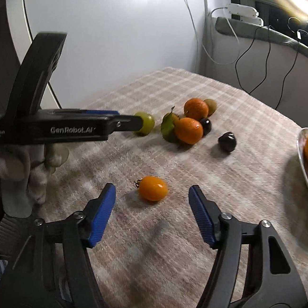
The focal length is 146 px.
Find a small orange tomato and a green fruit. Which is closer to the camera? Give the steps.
Small orange tomato: at (153, 187), depth ≈ 13.6 cm
Green fruit: at (147, 120), depth ≈ 20.5 cm
Compare the depths: 13.6 < 20.5
Closer to the camera: small orange tomato
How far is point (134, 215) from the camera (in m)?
0.137
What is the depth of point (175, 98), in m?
0.275
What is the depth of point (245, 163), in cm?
16.1
